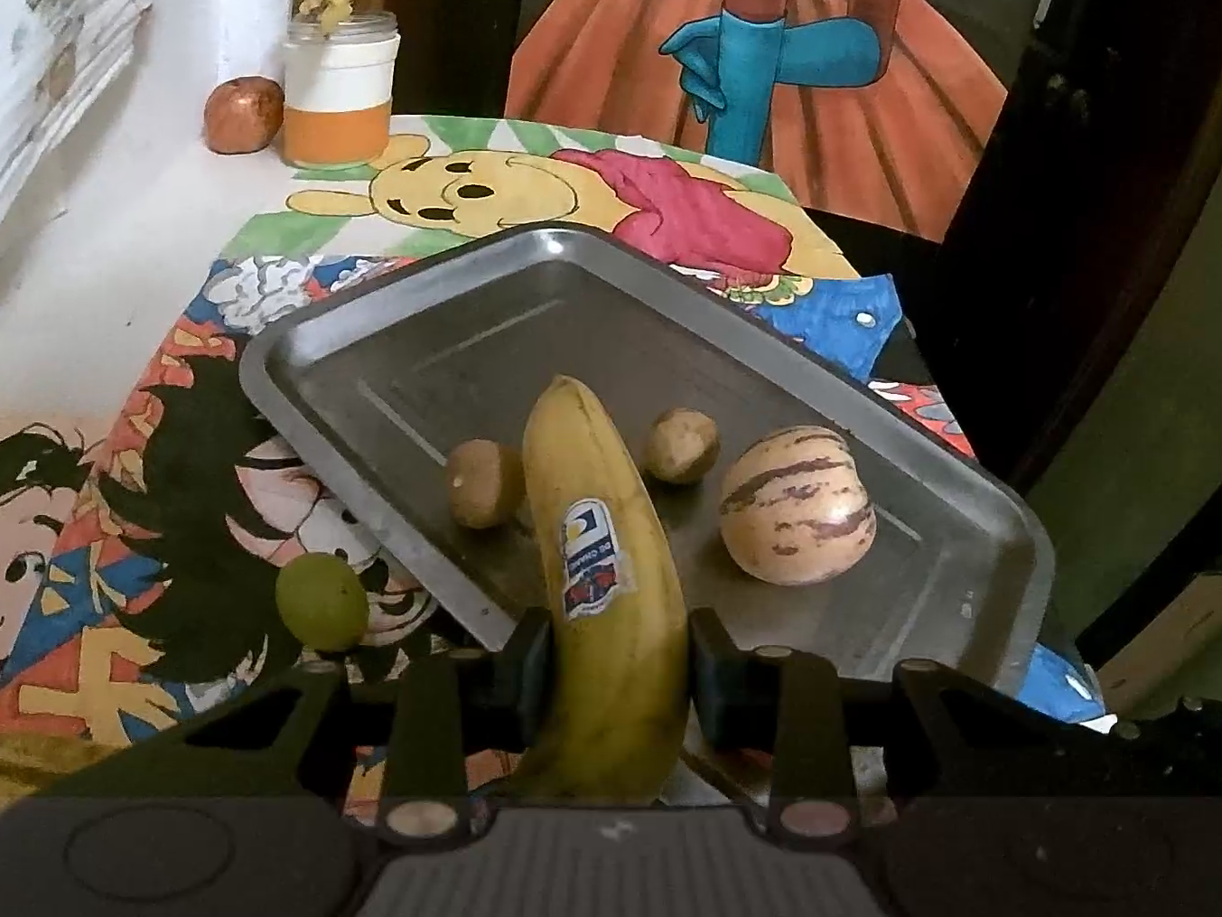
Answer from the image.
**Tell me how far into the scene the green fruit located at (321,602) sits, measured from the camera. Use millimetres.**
Somewhere near 162 millimetres.

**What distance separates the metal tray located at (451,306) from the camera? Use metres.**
It's about 0.299 metres away.

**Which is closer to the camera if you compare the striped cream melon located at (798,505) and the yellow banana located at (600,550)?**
The yellow banana, it seems.

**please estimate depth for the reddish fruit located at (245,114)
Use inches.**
Approximately 15.1 inches.

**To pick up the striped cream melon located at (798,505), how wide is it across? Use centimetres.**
That'd be about 4.6 centimetres.

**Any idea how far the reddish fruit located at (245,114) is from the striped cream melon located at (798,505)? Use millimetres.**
I get 462 millimetres.

